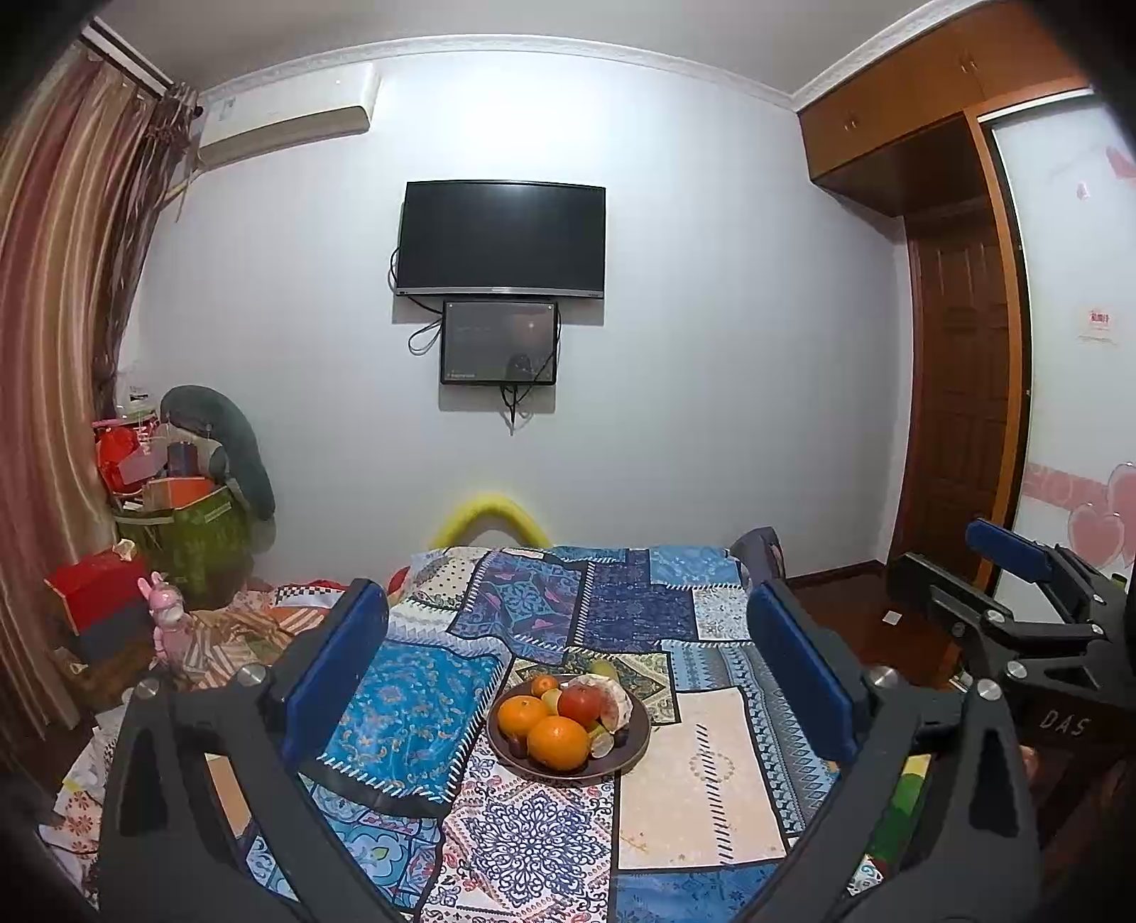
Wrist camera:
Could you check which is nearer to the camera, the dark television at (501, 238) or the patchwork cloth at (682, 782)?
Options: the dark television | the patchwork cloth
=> the patchwork cloth
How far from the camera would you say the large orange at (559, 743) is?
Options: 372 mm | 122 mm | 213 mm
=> 372 mm
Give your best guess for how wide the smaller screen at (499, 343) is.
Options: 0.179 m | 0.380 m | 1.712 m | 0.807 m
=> 0.380 m
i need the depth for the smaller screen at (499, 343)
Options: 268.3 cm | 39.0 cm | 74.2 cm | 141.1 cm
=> 141.1 cm
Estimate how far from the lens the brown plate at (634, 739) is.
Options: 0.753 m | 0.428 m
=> 0.428 m
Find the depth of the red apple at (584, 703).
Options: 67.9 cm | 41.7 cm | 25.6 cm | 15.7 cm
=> 41.7 cm
